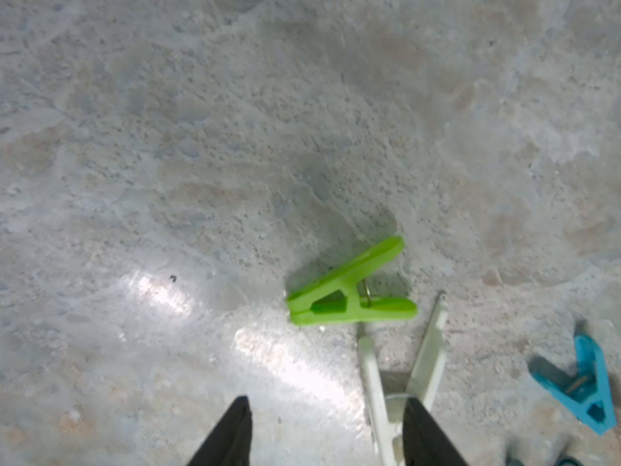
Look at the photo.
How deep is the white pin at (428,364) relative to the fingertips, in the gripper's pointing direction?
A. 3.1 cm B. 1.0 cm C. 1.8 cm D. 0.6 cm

A

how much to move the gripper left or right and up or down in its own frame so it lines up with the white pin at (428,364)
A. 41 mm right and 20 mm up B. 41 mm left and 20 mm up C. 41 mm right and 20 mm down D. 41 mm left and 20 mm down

C

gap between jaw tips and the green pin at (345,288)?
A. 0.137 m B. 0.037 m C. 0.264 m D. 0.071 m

B

